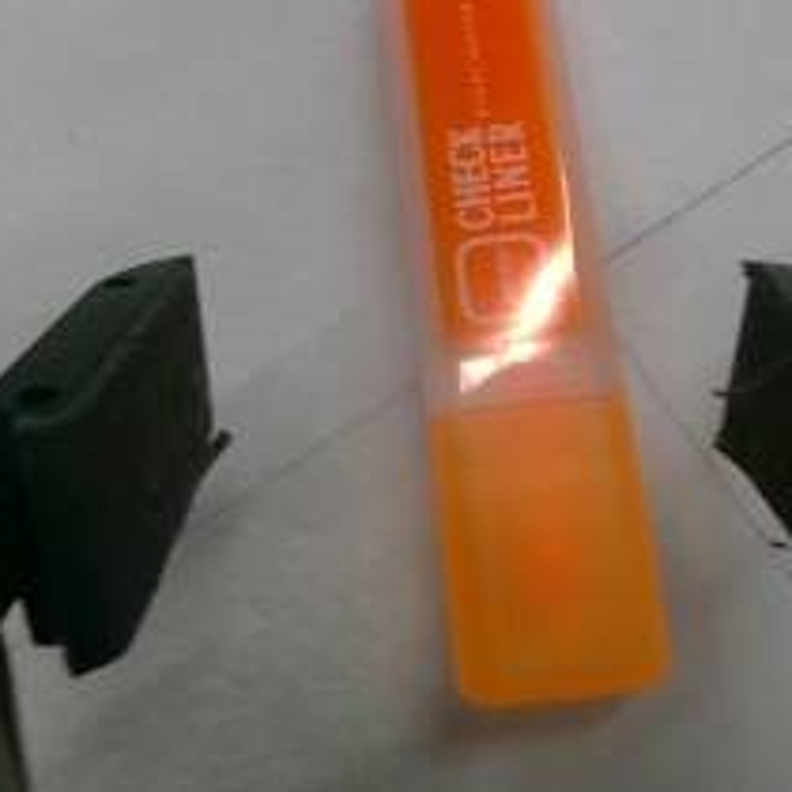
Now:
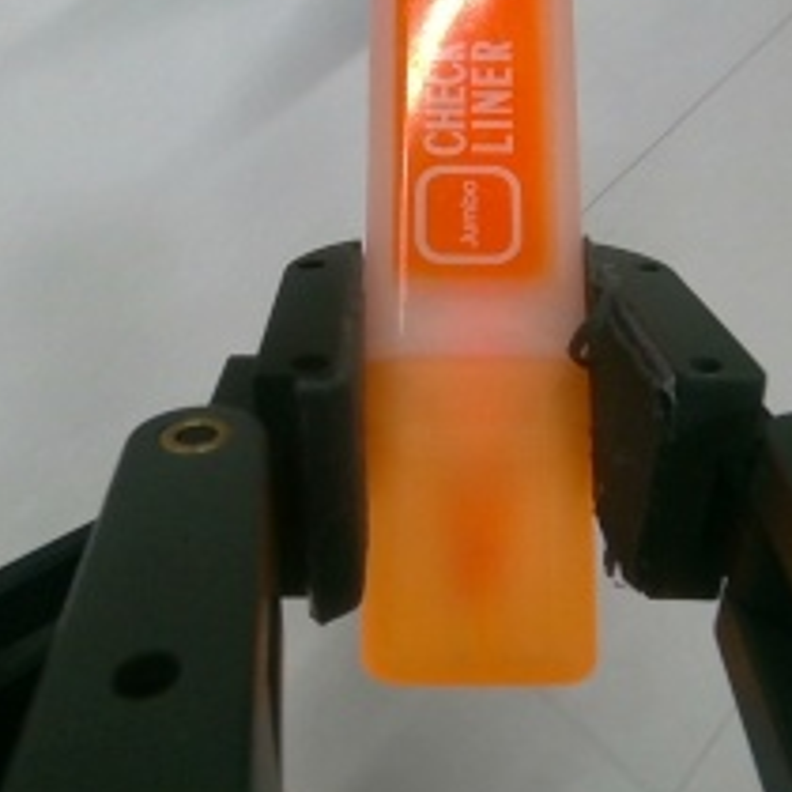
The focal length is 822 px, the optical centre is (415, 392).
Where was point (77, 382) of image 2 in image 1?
[292, 99]
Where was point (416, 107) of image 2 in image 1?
moved
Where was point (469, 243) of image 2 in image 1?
moved
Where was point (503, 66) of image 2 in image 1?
moved
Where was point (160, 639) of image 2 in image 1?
on the gripper
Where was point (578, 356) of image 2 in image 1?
moved
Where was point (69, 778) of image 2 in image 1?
on the gripper
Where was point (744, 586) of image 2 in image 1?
on the gripper
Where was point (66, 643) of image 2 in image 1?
on the gripper
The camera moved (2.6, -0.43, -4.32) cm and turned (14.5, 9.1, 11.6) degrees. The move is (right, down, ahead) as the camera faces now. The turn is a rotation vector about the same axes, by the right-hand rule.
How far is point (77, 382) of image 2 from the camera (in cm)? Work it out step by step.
Same point in image 1: (292, 99)
Lens distortion: small
Corrected for the turn = (292, 99) rotated by (-14.5, -9.1, -11.6) degrees = (129, 353)
Shift in x = 129 − 77 = 52 px
Pixels from centre = 129 − 415 = -286 px
Depth = (focal length × move right − pixels from centre × move ahead) / shift = (822 × 2.6 − (-286) × (-4.32)) / 52 = (2137.2 − 1235.52) / 52 = 901.68 / 52 = 17.3 cm
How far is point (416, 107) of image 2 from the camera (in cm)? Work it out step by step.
Same point in image 1: it moved, so can't triangulate
Depth ≈ 8.8 cm
